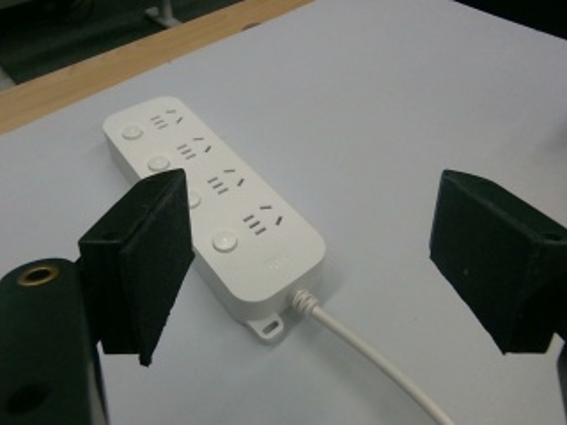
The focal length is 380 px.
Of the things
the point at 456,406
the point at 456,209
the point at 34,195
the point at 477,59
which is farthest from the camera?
the point at 477,59

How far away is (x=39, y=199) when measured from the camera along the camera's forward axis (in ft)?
0.954

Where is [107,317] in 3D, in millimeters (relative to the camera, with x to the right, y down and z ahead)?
(-35, 21, 76)

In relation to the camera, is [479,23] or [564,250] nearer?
[564,250]

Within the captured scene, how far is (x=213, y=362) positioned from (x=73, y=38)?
206.8 centimetres

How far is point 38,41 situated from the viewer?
1768 mm

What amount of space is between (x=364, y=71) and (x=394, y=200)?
0.191m

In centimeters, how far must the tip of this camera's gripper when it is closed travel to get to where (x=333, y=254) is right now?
16.1

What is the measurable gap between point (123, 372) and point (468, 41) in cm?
51.6

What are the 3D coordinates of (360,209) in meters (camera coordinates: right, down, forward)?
(0.060, -0.002, 0.297)

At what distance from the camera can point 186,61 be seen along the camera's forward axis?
0.425m

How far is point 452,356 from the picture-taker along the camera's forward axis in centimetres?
22.6

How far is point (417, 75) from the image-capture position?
0.425m

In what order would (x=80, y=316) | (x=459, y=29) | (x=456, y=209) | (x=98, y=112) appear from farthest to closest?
1. (x=459, y=29)
2. (x=98, y=112)
3. (x=456, y=209)
4. (x=80, y=316)

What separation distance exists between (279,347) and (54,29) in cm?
220.5

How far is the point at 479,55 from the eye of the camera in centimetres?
45.7

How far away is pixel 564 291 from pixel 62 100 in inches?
17.80

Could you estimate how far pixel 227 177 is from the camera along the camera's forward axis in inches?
10.58

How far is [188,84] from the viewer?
39.6 cm

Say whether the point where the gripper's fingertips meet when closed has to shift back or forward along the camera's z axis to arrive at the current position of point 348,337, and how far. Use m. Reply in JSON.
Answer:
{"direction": "forward", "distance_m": 0.099}

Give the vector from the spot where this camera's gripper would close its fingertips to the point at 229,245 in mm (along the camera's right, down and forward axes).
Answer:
(-43, 13, 119)

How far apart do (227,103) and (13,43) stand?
193.6 cm

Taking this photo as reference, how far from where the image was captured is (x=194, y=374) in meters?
0.215

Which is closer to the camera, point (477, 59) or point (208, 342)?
point (208, 342)

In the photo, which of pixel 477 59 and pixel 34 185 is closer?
pixel 34 185

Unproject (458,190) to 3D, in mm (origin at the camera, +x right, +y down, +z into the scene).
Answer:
(44, -6, 97)

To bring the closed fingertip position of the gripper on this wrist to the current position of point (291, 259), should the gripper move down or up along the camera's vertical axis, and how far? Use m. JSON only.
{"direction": "down", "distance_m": 0.022}
